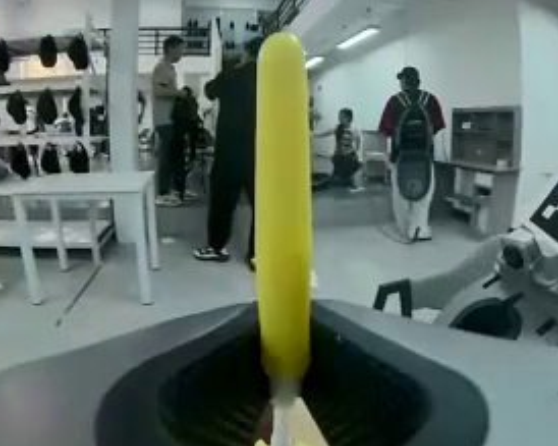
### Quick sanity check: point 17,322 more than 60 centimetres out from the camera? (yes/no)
yes

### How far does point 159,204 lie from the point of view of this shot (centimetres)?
around 295.8 centimetres

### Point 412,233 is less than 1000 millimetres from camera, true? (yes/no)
no

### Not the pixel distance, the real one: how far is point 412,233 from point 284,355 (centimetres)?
around 325.2 centimetres

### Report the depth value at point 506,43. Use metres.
around 2.338 metres

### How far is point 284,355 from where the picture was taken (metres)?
around 0.094 metres

